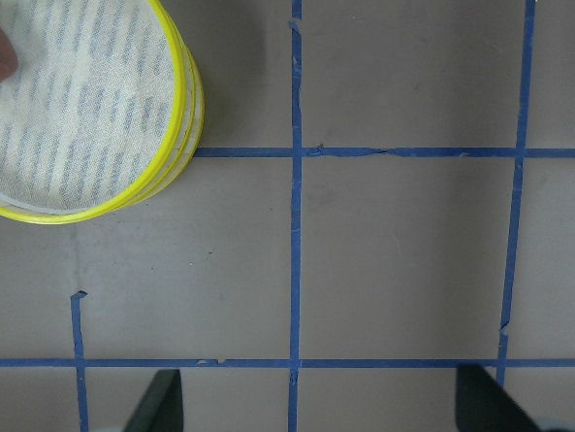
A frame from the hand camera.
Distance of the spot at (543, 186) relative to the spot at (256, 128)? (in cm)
31.2
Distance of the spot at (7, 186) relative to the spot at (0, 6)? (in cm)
14.9
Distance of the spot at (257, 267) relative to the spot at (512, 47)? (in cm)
35.0
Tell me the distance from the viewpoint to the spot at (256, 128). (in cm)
47.2
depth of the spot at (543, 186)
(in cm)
48.4
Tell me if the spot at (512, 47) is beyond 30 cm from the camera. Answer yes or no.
Yes
